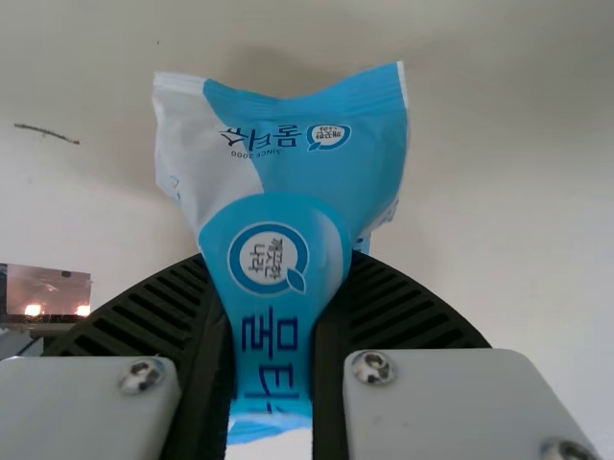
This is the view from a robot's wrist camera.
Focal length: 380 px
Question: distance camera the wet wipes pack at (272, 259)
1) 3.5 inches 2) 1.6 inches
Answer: 1

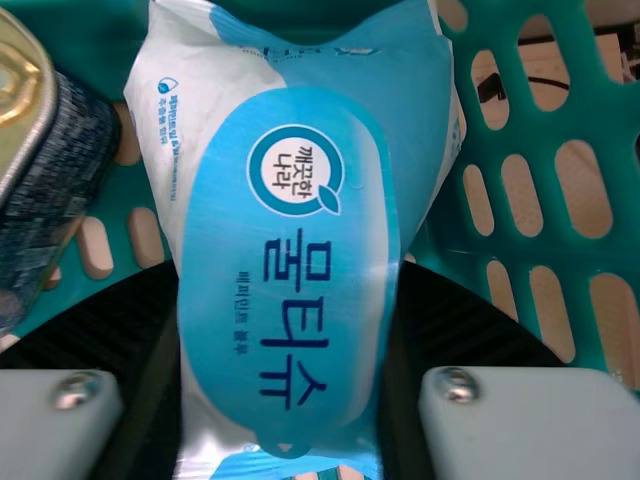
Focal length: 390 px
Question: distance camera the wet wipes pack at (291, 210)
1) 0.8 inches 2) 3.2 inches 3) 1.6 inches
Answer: 2

